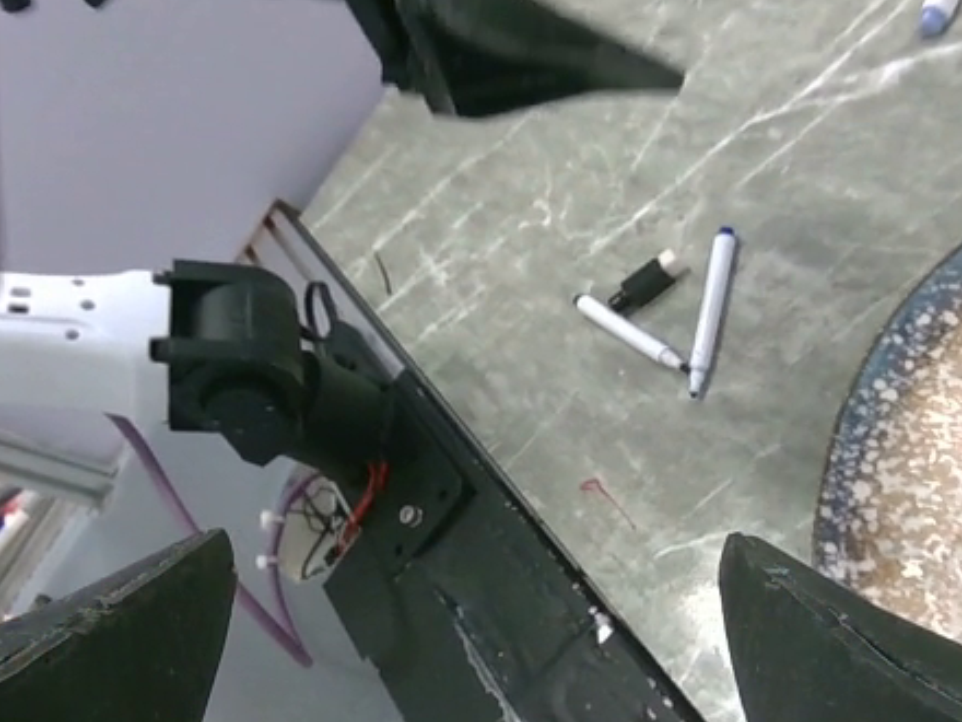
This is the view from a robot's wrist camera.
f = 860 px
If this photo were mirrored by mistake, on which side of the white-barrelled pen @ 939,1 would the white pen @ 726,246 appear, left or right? Right
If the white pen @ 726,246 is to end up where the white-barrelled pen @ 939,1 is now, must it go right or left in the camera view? Right
